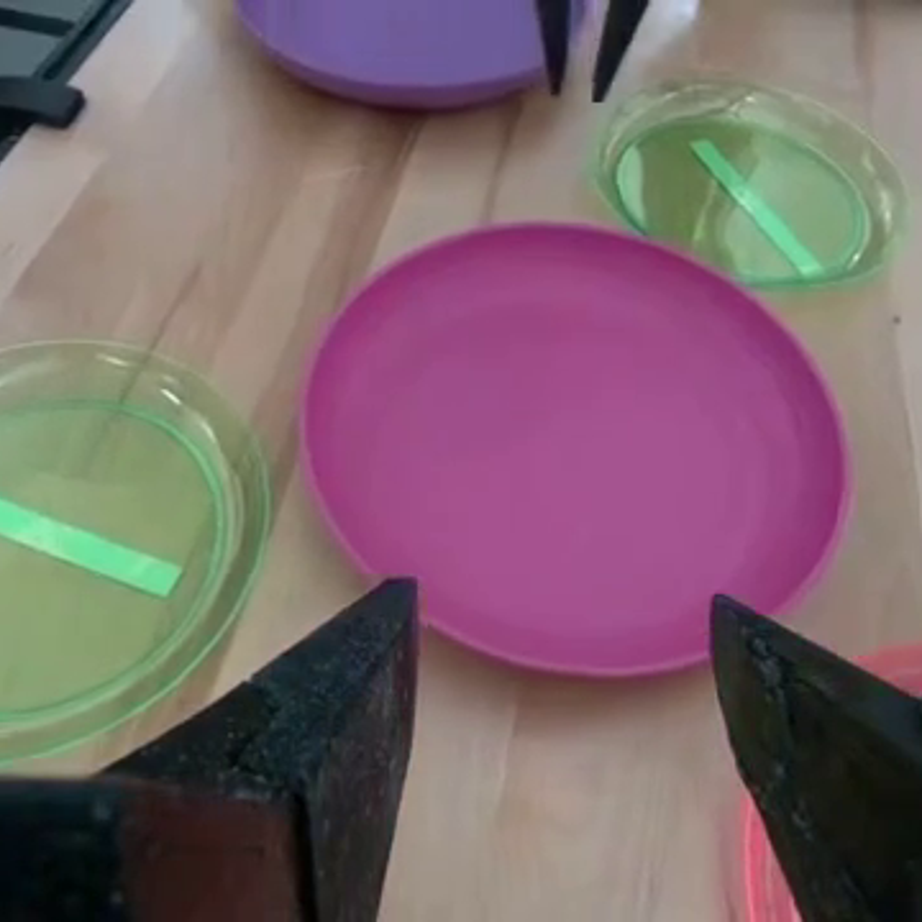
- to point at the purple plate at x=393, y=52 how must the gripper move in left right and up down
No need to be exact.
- Left: 5cm and up: 11cm.
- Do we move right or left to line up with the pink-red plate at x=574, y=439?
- Right.
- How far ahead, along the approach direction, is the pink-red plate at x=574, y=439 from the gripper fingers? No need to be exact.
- 20cm.
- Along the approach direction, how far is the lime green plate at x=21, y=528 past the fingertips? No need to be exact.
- 16cm.
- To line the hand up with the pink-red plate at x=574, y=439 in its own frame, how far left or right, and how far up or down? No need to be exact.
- Right: 3cm and down: 4cm.
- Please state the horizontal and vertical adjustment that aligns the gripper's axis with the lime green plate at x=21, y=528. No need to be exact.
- Left: 17cm and down: 6cm.
